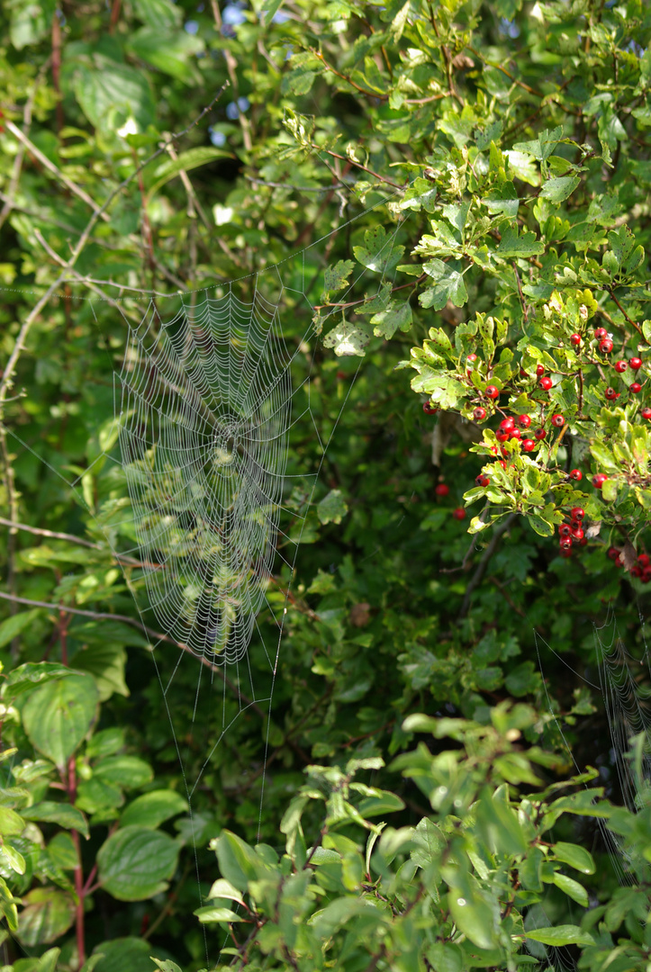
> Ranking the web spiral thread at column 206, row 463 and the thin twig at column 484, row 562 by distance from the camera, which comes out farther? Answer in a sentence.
I'd go with the web spiral thread.
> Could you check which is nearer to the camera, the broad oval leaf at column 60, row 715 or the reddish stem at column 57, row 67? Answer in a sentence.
The broad oval leaf is the nearer one.
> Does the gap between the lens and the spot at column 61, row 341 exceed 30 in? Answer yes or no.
Yes
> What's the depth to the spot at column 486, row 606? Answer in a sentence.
The depth is 29.2 in.
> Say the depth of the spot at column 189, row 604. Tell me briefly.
Depth: 32.0 in.
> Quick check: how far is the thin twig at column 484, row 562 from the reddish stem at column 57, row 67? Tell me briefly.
27.9 in
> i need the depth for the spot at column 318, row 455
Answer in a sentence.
I'd estimate 33.7 in.
